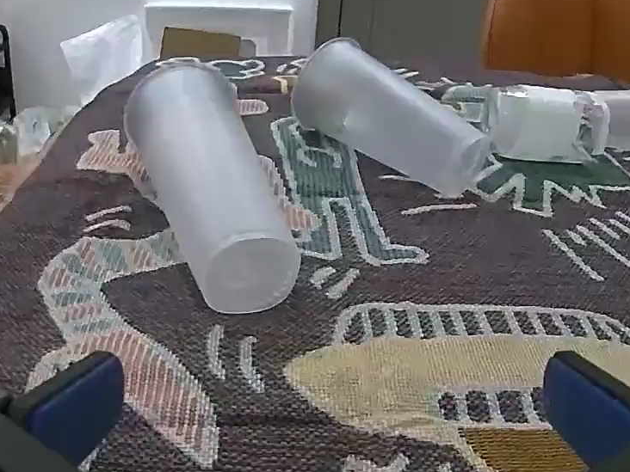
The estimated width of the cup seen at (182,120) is 6.3 centimeters.
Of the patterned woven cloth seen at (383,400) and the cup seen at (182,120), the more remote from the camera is the cup.
